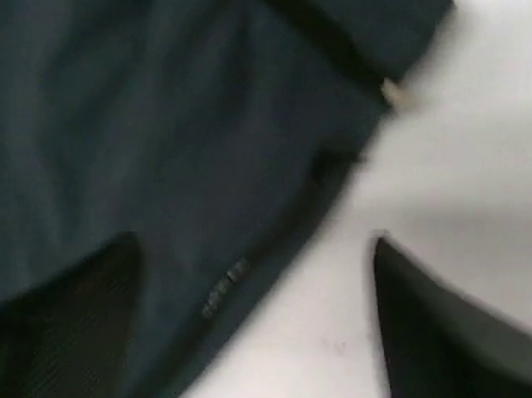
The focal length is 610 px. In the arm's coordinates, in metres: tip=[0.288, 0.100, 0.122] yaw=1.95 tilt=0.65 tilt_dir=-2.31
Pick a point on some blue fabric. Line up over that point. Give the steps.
Blue fabric: at (30, 77)
Spot straight below the gripper: (347, 144)
Offset right in the image ≈ -0.147 m
Offset up in the image ≈ 0.021 m
Image right, in the arm's axes = (cos(yaw), sin(yaw)) = (cos(1.95), sin(1.95)) = (-0.370, 0.929)
Image up, in the arm's axes = (-sin(yaw), cos(yaw)) = (-0.929, -0.370)
Move = offset right × image right + offset up × image up = -0.147 × (-0.370, 0.929) + 0.021 × (-0.929, -0.370) = (0.035, -0.144) m
Goal = tip + move = (0.288, 0.100) + (0.035, -0.144) = (0.323, -0.044) m
Length of the move = √(0.035² + (-0.144)²) = 0.148 m
Lined up before moving (within 0.02 m)? 0.148 ≥ 0.02, so no
